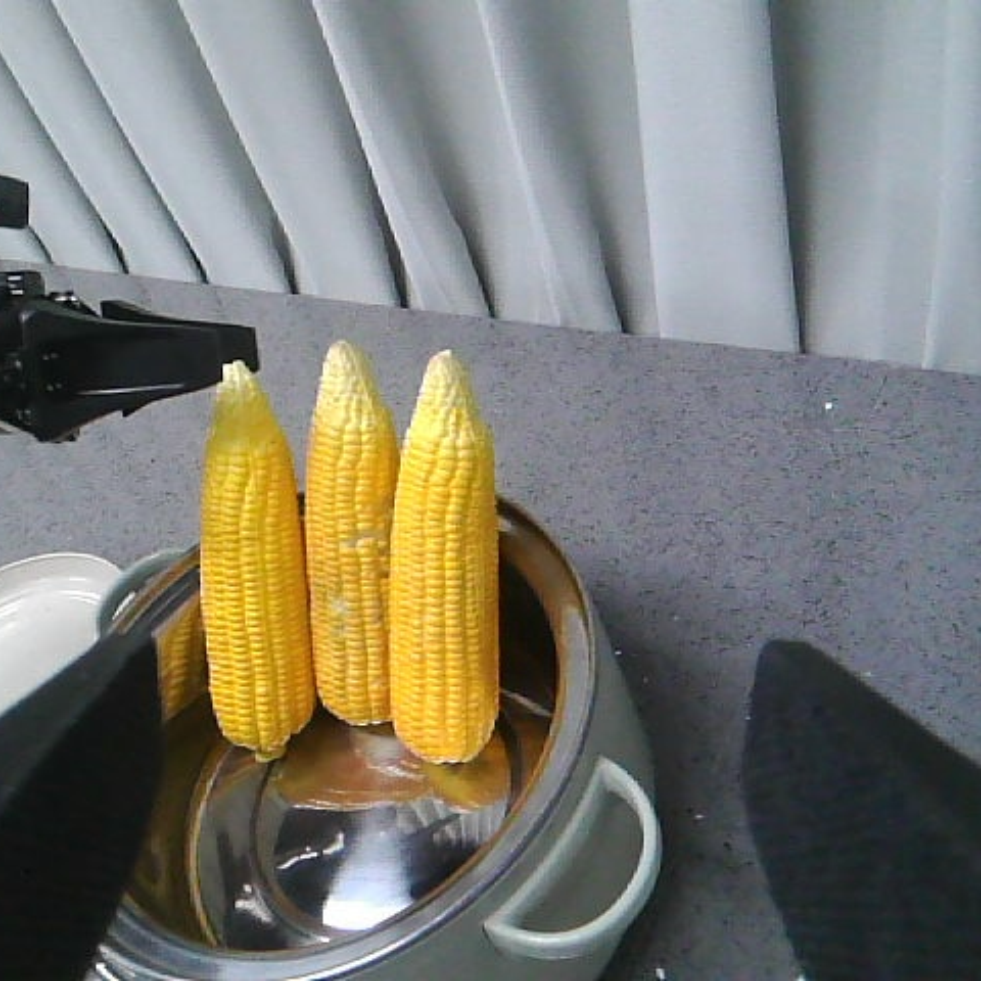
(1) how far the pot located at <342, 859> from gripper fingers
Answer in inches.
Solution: 14.7 inches in a straight line.
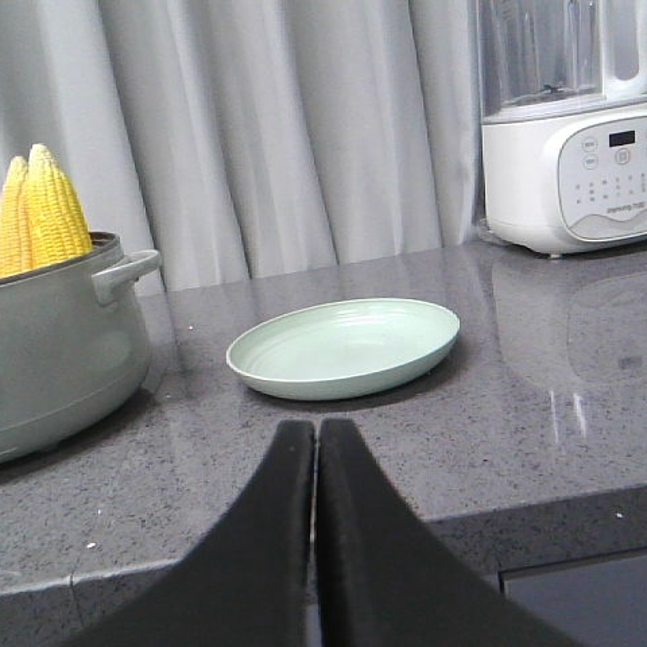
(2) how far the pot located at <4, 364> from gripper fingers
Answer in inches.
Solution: 15.4 inches in a straight line.
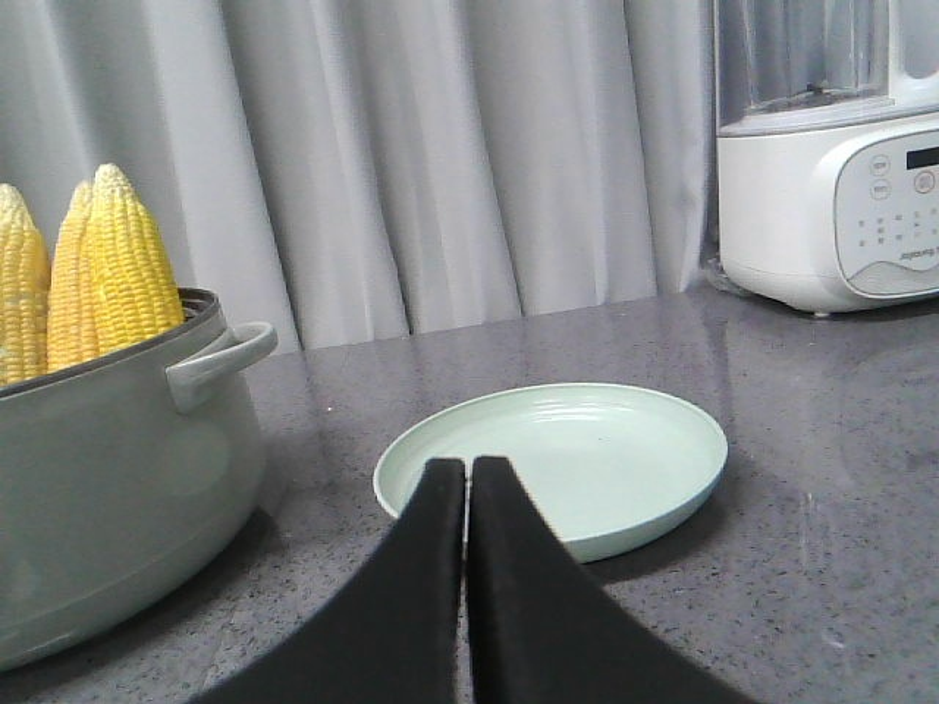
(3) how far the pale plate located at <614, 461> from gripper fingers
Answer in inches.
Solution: 13.0 inches in a straight line.
